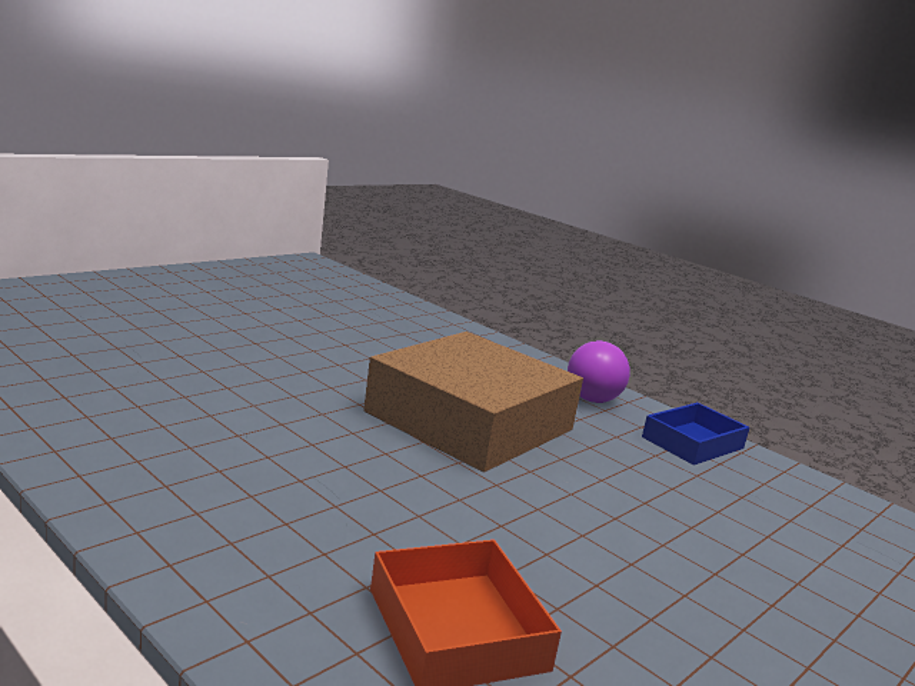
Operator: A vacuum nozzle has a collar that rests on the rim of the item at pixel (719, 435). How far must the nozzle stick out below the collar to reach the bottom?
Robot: 21 millimeters
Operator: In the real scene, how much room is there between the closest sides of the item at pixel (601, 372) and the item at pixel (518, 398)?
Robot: 56 millimeters
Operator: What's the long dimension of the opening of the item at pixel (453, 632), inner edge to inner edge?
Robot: 94 millimeters
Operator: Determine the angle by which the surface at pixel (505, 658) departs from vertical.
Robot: 0 degrees
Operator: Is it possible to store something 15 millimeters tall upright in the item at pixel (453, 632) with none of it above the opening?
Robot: yes
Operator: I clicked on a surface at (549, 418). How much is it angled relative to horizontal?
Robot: 90 degrees
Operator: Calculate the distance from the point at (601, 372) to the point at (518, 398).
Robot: 164 millimeters
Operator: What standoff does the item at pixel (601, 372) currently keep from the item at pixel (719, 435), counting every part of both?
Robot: 54 millimeters
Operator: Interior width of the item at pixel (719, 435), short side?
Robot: 58 millimeters
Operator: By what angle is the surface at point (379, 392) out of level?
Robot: 90 degrees
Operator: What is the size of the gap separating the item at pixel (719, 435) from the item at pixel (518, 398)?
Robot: 72 millimeters
